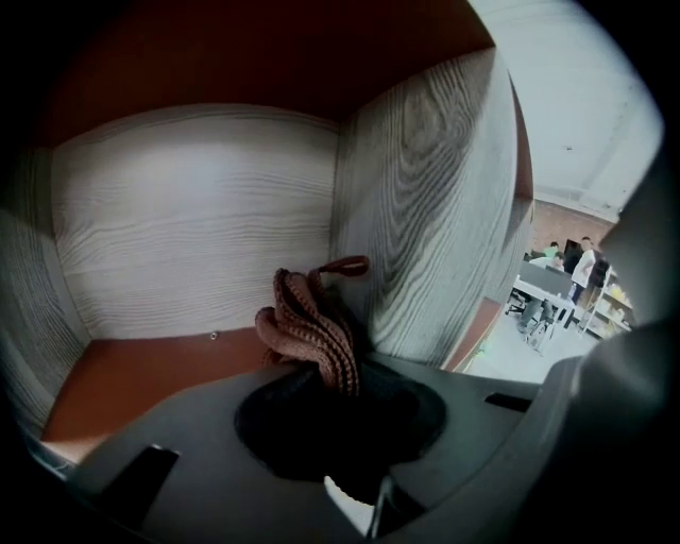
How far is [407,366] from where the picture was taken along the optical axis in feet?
0.248

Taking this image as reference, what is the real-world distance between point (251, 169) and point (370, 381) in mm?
171

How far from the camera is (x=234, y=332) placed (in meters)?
0.143

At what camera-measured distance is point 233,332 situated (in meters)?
0.143

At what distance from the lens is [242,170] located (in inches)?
4.12

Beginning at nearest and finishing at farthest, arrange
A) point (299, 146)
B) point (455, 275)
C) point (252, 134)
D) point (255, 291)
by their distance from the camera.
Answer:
point (455, 275)
point (252, 134)
point (299, 146)
point (255, 291)

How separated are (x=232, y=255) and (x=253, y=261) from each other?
0.020 m

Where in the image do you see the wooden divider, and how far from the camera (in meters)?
(425, 203), 0.069 meters

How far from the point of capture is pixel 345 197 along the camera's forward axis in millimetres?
128

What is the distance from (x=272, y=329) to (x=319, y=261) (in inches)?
3.56

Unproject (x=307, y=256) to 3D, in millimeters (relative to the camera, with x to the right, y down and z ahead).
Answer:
(-33, -16, 160)

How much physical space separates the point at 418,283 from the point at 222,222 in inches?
5.82

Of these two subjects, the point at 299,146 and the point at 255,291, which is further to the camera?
the point at 255,291

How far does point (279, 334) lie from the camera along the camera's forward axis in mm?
90

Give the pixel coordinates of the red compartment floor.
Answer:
(138, 373)

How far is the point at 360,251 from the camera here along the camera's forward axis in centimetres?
11.8

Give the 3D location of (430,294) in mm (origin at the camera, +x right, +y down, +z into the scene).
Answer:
(44, 11, 72)

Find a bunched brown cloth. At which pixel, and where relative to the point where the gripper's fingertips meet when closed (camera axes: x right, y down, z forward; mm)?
(310, 324), offset (-25, -23, -22)

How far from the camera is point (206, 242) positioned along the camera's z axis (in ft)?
0.360

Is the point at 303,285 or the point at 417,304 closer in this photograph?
the point at 417,304
